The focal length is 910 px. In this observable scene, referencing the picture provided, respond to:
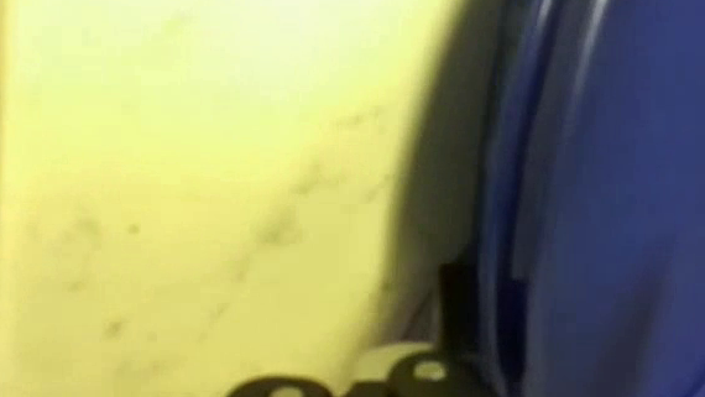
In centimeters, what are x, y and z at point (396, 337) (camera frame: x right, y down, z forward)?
(0.9, 2.7, 17.9)

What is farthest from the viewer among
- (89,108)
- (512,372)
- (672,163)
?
(672,163)

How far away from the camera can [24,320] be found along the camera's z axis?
0.400 ft

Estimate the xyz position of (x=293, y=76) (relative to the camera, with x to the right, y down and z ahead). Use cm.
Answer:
(-0.8, -1.8, 13.5)

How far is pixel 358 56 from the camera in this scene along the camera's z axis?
142mm

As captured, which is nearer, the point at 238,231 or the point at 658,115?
the point at 238,231

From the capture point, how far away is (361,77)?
14.5 cm

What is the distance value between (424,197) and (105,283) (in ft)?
0.205

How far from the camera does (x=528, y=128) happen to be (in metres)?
0.152

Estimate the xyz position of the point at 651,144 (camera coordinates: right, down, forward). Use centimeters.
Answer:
(6.3, -1.2, 18.6)

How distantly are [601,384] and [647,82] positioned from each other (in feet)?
0.233

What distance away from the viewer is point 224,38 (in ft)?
0.410

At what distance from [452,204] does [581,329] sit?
0.138ft

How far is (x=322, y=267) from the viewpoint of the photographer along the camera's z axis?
15.5 centimetres

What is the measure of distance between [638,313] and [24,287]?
0.138m

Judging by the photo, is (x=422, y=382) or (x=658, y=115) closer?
(x=422, y=382)

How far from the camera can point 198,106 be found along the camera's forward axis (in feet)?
0.414

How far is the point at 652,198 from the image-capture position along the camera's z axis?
19.3 cm

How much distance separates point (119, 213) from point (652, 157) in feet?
0.373

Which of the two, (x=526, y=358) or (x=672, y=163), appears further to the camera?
(x=672, y=163)

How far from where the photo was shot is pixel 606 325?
0.196 meters

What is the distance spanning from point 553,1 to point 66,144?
3.06 inches

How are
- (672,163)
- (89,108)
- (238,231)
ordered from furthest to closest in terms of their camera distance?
(672,163)
(238,231)
(89,108)
